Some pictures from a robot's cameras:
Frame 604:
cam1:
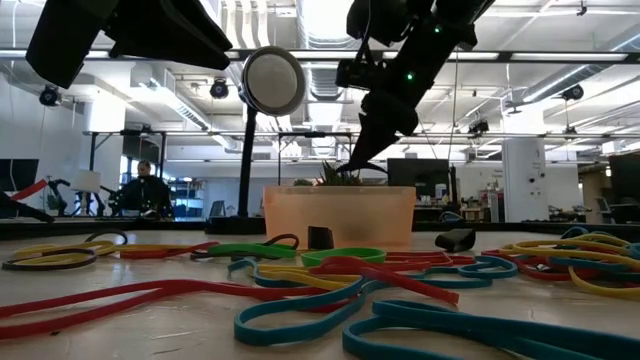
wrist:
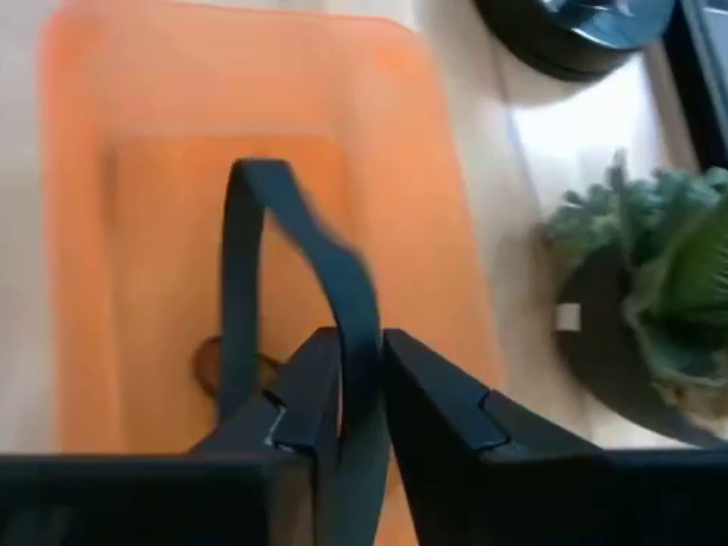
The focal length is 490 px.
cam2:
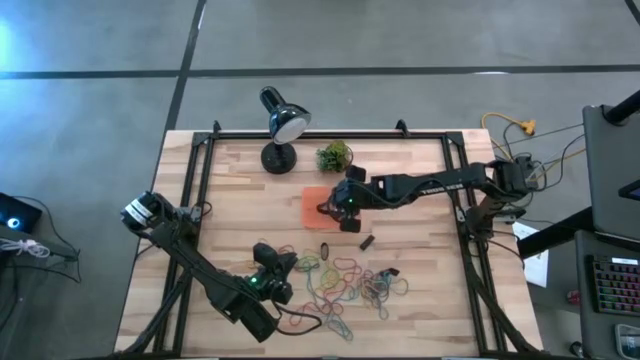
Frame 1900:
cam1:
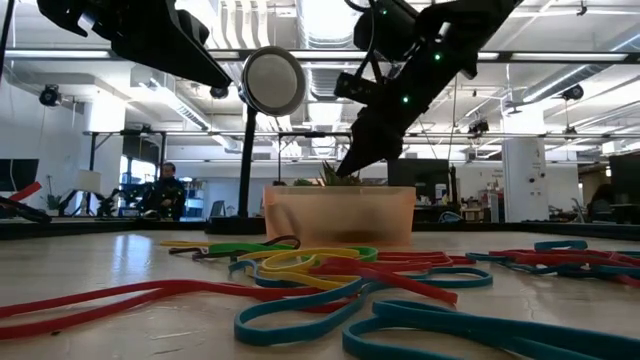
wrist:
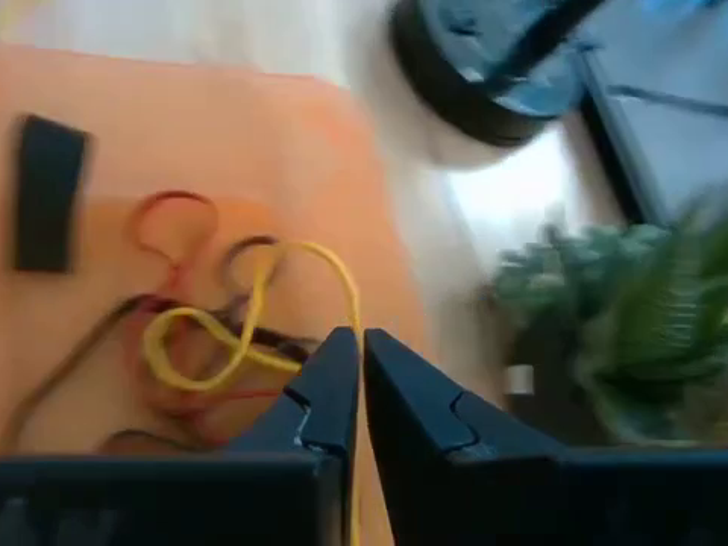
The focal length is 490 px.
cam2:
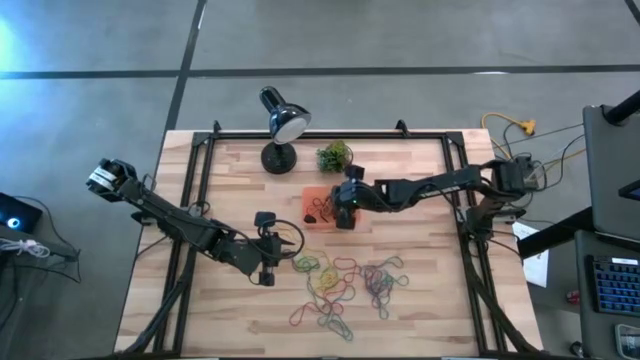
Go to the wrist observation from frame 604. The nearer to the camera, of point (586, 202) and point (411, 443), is point (411, 443).
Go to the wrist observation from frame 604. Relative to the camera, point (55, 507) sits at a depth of 1.3 inches.
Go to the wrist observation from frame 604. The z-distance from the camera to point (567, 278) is 10.2 inches.
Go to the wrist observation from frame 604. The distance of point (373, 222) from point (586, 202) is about 4.1 inches.
